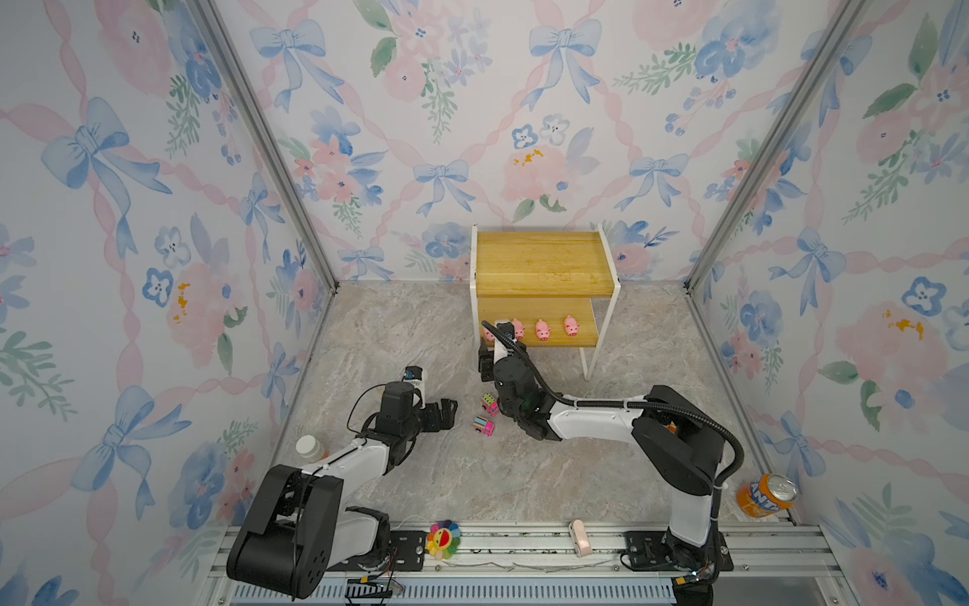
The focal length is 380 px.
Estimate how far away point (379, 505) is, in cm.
81.3
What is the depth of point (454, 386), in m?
1.000
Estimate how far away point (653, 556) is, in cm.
74.3
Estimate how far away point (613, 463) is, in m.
0.872
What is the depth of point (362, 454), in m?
0.582
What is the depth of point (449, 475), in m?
0.855
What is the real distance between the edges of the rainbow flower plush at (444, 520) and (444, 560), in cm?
7.0
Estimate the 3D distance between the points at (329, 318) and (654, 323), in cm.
99.8
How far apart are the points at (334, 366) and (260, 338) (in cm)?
20.0
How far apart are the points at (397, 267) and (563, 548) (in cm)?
90.1
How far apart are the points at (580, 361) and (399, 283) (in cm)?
63.0
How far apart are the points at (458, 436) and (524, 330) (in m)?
0.303
